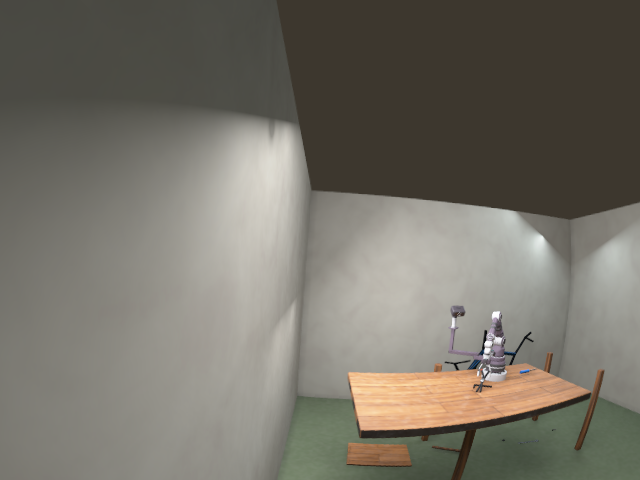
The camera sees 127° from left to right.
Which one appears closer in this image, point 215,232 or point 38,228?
point 38,228

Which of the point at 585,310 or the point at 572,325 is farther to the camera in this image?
the point at 572,325

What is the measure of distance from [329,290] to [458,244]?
152.3 cm

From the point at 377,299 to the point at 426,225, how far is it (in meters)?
0.962

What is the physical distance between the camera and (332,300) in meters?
2.936

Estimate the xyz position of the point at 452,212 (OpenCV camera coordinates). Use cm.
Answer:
(149.1, -31.0, 300.1)

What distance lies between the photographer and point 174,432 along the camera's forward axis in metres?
0.332

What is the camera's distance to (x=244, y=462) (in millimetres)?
704

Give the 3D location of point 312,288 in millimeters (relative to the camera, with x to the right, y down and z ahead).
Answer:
(-78, 502, 2953)

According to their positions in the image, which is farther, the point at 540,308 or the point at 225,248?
the point at 540,308

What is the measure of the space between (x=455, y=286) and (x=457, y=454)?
1784 millimetres

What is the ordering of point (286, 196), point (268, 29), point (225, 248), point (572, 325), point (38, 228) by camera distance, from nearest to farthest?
point (38, 228)
point (225, 248)
point (268, 29)
point (286, 196)
point (572, 325)

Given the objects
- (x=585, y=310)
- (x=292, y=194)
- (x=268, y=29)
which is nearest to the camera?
(x=268, y=29)

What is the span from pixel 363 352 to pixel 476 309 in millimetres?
1380

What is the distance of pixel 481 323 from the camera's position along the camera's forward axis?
2.866 meters

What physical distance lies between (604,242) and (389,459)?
3407 millimetres

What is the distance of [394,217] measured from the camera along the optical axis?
3.009 meters

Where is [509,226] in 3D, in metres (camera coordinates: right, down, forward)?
(2.296, -0.164, 2.970)

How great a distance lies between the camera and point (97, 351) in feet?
0.667

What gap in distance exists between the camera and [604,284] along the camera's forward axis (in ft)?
7.310

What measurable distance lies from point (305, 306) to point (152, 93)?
9.212ft

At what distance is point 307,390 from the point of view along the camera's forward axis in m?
2.840

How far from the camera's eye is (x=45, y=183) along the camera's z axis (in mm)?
142
